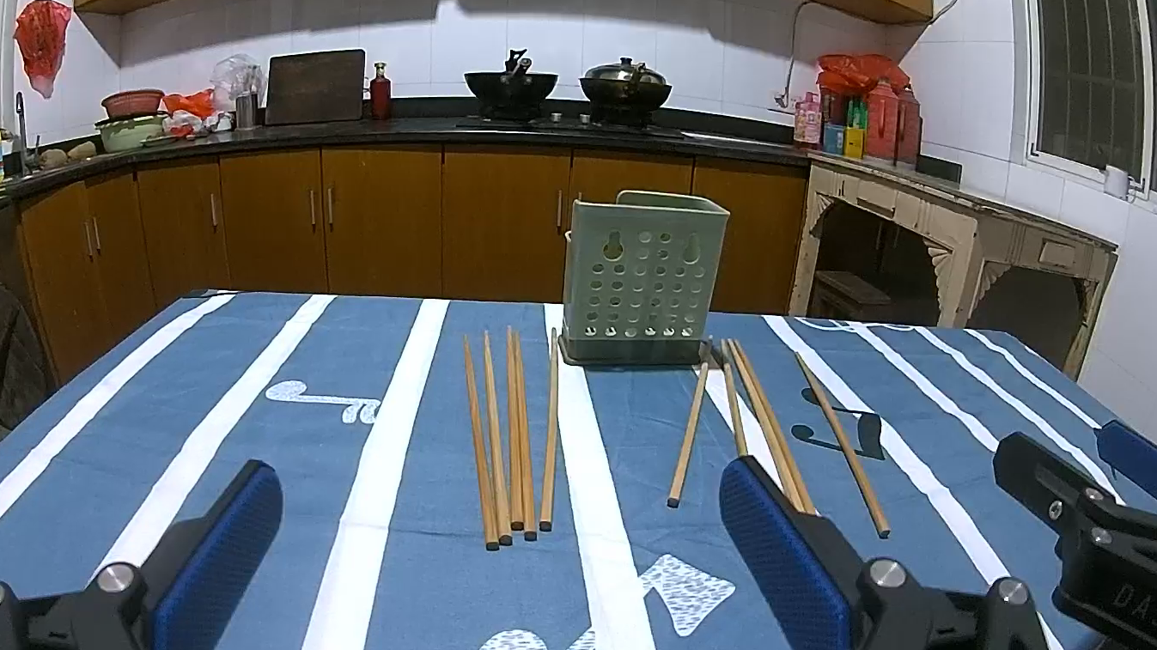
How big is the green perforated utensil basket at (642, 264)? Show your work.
Real span ≈ 16.3 cm
Edge pixels: (639, 365), (649, 191)
Span in pixels = √((649 - 639)² + (365 - 191)²) = 174 px
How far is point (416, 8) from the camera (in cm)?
185.1
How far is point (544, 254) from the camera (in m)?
1.65
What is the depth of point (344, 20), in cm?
186.4
